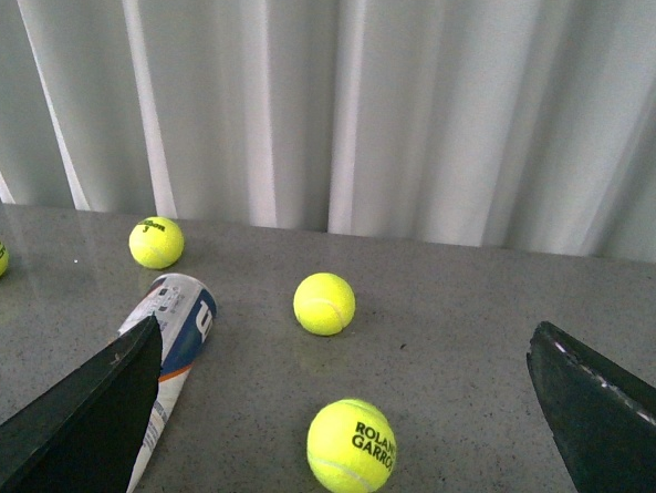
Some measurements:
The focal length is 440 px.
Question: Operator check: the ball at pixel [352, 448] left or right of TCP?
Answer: Right.

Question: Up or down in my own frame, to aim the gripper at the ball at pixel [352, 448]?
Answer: Down.

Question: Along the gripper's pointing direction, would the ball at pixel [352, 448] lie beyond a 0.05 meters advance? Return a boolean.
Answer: True

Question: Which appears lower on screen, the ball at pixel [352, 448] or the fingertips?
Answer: The ball at pixel [352, 448].

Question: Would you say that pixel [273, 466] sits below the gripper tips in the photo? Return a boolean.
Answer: True.

